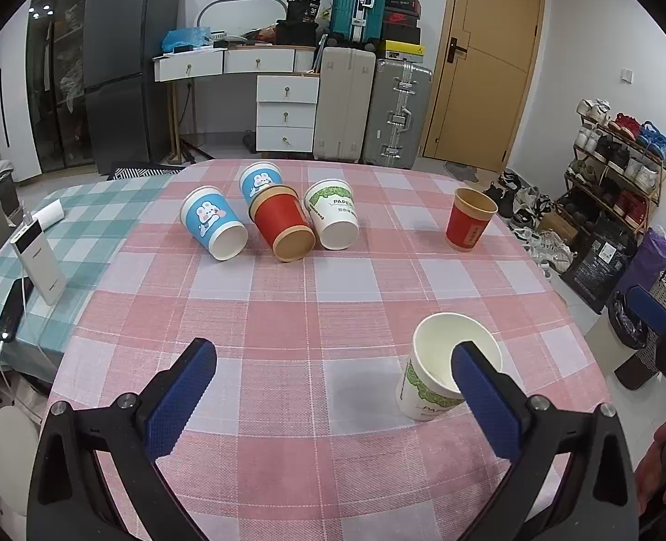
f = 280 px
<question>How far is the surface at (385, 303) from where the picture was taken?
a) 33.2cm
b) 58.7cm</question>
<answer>a</answer>
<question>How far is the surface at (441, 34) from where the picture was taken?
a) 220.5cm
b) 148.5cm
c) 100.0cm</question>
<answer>b</answer>
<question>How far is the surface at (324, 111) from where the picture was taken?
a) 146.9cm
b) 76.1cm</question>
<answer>a</answer>
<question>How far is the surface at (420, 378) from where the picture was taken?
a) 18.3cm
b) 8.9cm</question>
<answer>a</answer>
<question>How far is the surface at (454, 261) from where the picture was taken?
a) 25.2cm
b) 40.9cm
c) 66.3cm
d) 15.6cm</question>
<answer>b</answer>
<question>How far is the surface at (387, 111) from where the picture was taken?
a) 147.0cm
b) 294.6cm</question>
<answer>a</answer>
